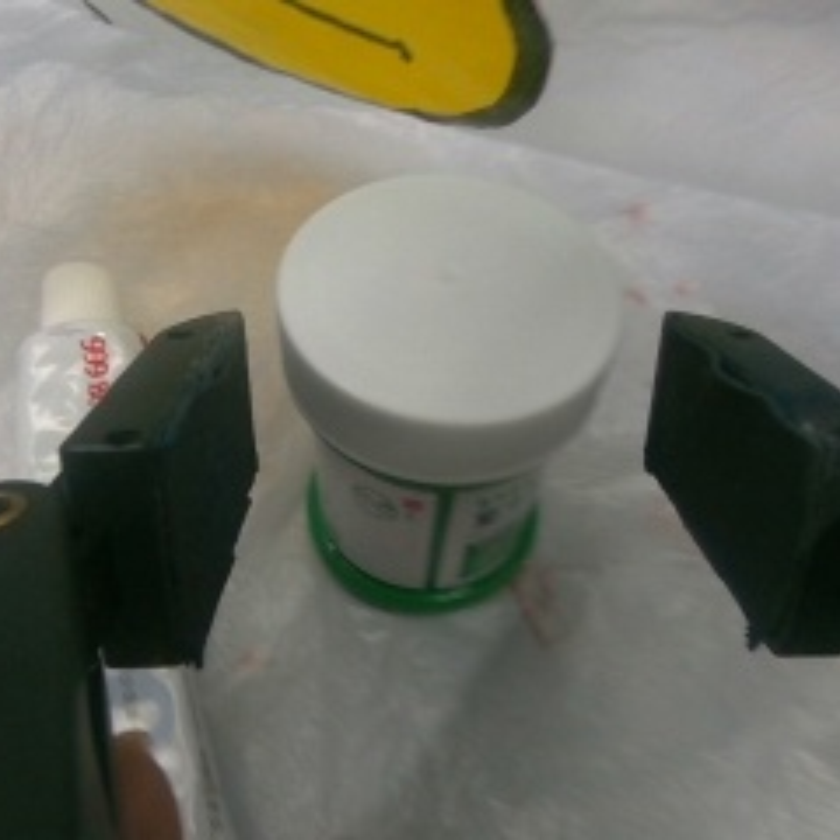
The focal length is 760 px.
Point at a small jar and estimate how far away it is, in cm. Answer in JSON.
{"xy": [449, 376], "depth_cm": 8.1}
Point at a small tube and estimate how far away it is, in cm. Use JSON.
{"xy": [71, 341], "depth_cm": 12.4}
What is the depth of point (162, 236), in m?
0.160
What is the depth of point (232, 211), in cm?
16.6
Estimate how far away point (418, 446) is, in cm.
8.2
